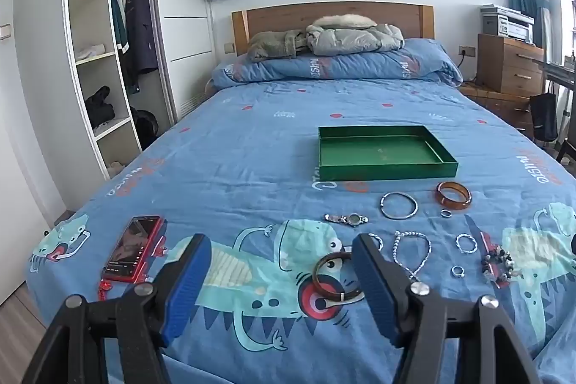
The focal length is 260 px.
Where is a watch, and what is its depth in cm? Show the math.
Position in the image: (354, 219)
Edge pixels: (325, 220), (368, 220)
Apparent size = 368 − 325 = 43 px
Actual size ≈ 7.1 cm
Distance = focal length × actual size / apparent size = 260 × 7.1 / 43 = 42.9 cm
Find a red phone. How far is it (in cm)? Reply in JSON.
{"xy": [143, 238], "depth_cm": 41.9}
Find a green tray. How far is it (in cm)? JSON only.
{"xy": [359, 152], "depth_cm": 59.7}
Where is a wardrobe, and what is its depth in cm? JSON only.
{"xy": [84, 19], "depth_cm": 93.3}
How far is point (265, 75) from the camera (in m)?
1.471
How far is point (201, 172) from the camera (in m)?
0.603
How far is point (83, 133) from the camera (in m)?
0.861
